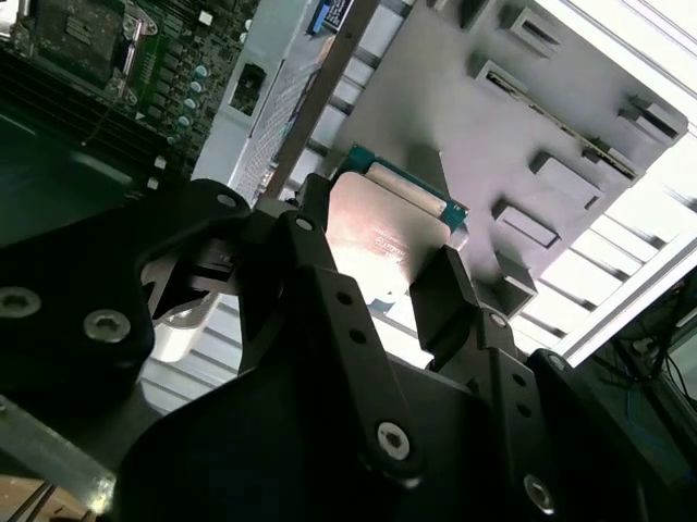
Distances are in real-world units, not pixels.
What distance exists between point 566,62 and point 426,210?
240 mm

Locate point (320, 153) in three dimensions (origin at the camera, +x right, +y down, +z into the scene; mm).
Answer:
(-22, -87, 359)

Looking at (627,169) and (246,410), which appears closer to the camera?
(246,410)

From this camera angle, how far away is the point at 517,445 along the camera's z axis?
2.87 inches

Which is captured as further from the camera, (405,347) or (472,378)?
(405,347)

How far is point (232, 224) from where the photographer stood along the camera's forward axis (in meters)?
0.103

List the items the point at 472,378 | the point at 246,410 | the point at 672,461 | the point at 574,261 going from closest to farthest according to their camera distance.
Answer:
the point at 246,410 < the point at 472,378 < the point at 574,261 < the point at 672,461

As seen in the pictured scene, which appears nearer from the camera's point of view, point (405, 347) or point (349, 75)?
point (349, 75)

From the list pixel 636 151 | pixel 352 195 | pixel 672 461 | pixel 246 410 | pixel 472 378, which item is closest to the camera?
pixel 246 410

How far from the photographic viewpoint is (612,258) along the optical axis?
0.381 m

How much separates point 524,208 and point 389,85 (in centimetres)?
14.9

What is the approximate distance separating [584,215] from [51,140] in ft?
1.450

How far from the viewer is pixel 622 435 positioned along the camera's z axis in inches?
3.57

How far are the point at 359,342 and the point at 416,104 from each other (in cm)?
28.5

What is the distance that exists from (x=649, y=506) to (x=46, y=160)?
39.7 cm

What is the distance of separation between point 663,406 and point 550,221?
94.6cm

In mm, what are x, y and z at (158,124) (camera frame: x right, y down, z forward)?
(-148, -106, 339)

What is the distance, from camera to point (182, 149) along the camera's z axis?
34.6cm

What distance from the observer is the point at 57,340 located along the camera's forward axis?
58 mm

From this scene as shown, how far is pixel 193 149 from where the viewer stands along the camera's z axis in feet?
1.136

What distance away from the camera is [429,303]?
0.142 metres

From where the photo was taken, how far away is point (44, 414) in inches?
2.18

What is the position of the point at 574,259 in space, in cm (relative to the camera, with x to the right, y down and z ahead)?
(20.4, 0.0, 38.5)
